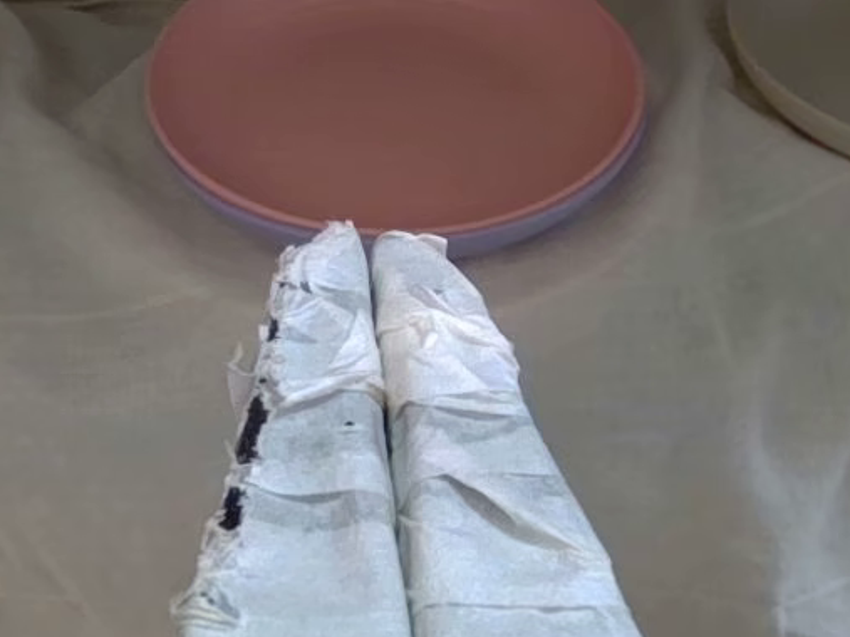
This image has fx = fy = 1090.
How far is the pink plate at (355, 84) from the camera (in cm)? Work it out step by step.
Physical span ≈ 19.9 cm
Endpoints: (151, 62), (640, 115)
Span in pixels = √((640 − 151)² + (115 − 62)²) = 492 px
Depth = focal length × physical span / span in pixels = 1090 × 19.9 / 492 = 44.1 cm
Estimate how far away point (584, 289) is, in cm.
38.5
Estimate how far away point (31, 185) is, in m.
0.437
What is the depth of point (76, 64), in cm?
54.2
